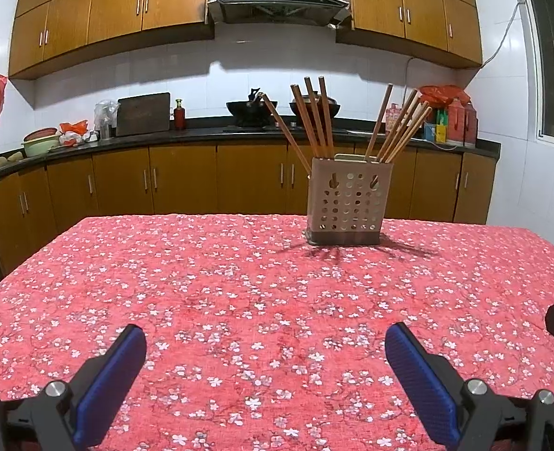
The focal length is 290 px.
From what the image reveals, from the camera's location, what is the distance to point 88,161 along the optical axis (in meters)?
1.41

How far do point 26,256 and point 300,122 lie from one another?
1838mm

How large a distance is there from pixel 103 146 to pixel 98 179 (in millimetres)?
201

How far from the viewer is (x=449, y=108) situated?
1720 millimetres

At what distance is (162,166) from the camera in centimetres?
147.6

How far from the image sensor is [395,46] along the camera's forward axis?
171.6 centimetres

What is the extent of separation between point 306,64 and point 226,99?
2.043ft

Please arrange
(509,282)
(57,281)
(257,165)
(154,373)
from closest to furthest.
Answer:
(154,373)
(57,281)
(509,282)
(257,165)

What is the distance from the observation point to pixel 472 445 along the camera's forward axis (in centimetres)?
4.2

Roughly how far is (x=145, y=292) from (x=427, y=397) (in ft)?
1.08

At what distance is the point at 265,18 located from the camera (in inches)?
64.01

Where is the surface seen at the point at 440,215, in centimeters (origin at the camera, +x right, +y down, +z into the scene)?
(109.5, -8.5, 173.0)

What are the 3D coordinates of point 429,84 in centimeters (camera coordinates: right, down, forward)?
(125.1, -117.5, 195.5)

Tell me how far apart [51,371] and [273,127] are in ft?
5.33

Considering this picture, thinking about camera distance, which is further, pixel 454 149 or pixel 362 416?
pixel 454 149

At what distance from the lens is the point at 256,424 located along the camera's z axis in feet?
0.56

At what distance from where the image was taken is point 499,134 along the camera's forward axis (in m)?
1.57

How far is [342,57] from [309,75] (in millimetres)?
303

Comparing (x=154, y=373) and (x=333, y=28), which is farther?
(x=333, y=28)

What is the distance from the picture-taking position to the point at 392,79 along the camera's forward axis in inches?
76.16

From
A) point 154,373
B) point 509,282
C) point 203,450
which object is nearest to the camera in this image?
point 203,450

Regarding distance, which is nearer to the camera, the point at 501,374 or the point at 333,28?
the point at 501,374

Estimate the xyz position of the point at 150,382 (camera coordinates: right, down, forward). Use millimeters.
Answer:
(-104, 128, 199)
